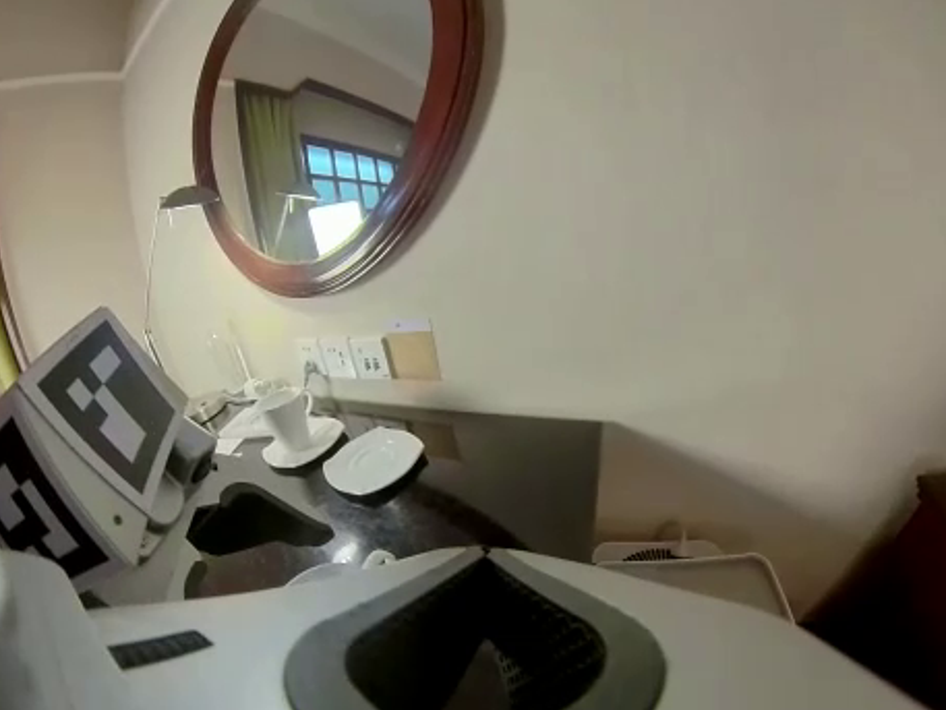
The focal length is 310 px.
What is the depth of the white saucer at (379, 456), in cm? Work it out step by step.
True span ≈ 14.7 cm
Edges: (329, 483), (418, 438)
Apparent span = √((418 - 329)² + (483 - 438)²) = 100 px
Distance from the camera = focal length · true span / apparent span = 310 · 14.7 / 100 = 45.6 cm
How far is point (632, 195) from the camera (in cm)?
33.0
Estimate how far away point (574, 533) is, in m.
0.303
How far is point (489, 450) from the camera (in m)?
0.454
